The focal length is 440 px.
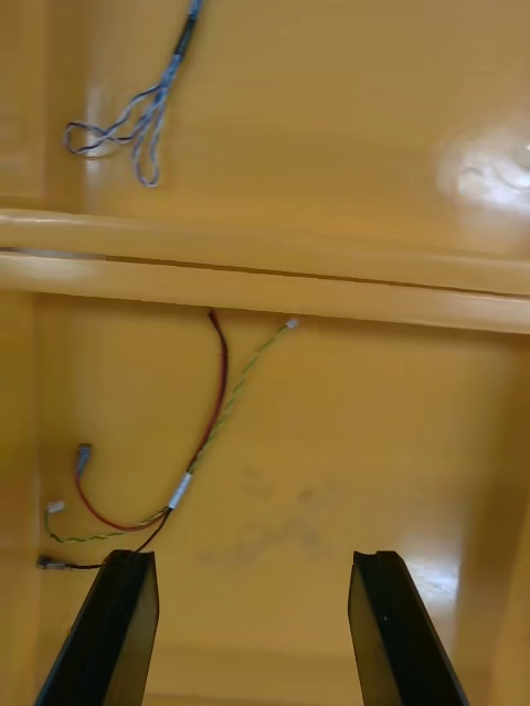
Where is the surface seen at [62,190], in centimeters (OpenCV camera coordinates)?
(-10.2, -8.6, 22.9)

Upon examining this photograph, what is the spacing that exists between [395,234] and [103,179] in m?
0.159

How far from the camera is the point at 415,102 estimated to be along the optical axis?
22.3cm

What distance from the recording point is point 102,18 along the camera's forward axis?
0.213 meters

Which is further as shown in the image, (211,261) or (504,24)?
(504,24)

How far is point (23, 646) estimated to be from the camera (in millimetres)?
266

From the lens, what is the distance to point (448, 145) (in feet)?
0.745

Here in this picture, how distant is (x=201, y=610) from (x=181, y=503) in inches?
2.99

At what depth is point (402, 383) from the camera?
252 millimetres

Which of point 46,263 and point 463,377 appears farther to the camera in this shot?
point 463,377

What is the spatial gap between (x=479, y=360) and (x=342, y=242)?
130 mm

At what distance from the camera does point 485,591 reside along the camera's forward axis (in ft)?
0.910

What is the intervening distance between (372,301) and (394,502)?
0.483 feet

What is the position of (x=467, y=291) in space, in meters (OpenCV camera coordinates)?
(0.087, -0.025, 0.177)

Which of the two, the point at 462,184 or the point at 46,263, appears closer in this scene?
the point at 46,263

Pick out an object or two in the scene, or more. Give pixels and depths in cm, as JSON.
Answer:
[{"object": "yellow bin", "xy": [331, 132], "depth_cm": 22.5}]

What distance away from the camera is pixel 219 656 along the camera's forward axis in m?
0.284

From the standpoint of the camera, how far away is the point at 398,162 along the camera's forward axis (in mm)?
229
